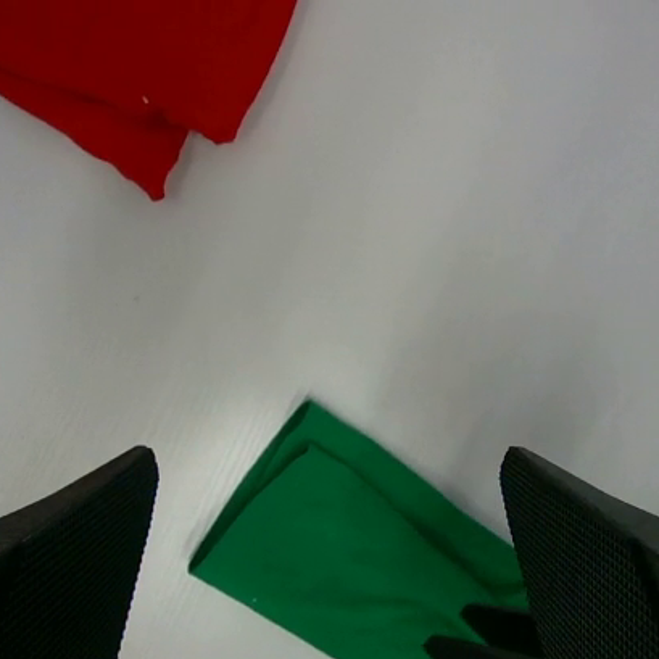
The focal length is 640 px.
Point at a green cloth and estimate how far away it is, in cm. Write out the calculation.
Position in the image: (348, 551)
Endpoints: (328, 655), (429, 486)
Span in the image = √((429 − 328)² + (655 − 486)²) = 197 px
Actual span ≈ 14.7 cm
Distance = focal length × actual span ÷ span in the image = 640 × 14.7 ÷ 197 = 47.8 cm
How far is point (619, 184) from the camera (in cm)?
48.9
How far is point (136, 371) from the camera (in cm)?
43.7
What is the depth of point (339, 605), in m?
0.469
